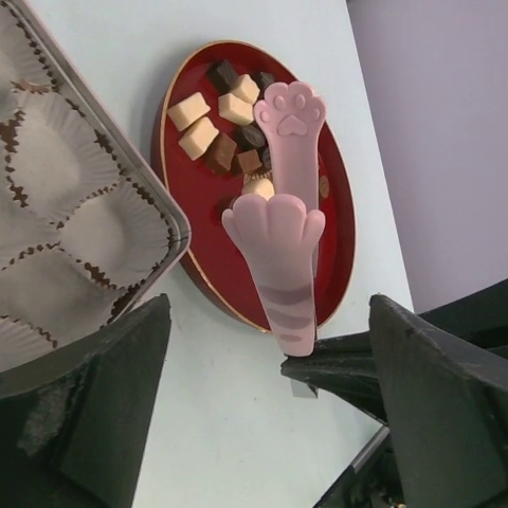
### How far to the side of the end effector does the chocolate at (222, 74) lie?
left: 44mm

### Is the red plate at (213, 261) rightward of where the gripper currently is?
no

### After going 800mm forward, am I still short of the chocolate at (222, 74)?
no

